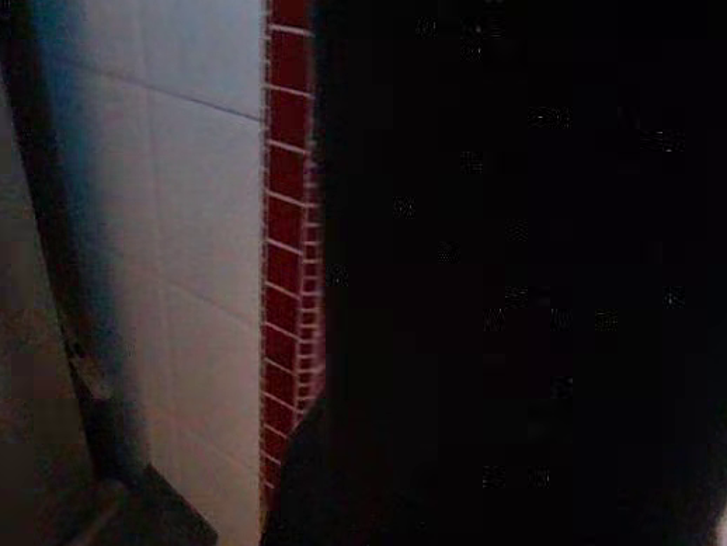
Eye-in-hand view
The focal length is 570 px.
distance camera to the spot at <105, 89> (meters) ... 0.625
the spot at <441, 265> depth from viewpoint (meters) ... 0.060
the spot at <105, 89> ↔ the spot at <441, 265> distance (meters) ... 0.661
